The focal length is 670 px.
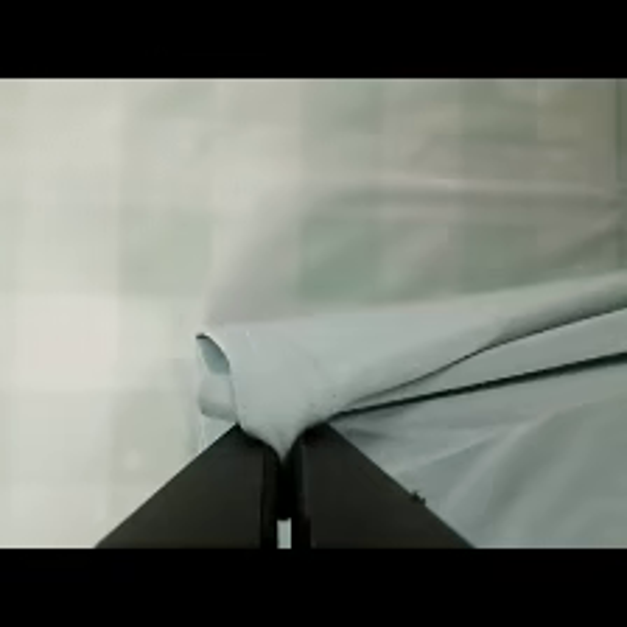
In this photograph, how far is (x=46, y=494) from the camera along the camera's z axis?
0.899 ft

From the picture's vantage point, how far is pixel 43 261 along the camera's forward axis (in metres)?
0.276

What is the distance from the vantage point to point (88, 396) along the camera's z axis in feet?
0.911

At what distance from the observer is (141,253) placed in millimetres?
283

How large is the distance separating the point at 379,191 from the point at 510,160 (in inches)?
2.59

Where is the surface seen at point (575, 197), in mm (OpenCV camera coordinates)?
(133, -60, 317)

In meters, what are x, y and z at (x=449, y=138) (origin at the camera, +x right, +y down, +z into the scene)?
(0.072, -0.085, 0.308)

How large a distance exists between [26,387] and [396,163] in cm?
18.7

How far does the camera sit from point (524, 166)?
314 millimetres

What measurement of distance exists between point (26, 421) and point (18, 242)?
0.073 m

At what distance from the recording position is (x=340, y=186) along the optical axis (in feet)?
0.984

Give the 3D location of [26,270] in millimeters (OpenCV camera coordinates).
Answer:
(-109, -22, 275)

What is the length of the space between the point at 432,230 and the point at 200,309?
4.35 inches

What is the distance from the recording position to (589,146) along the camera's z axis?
1.047 feet

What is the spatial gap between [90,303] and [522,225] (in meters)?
0.197

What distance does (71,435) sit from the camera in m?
0.276

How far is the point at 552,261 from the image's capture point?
12.36 inches

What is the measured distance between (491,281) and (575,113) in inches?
3.61
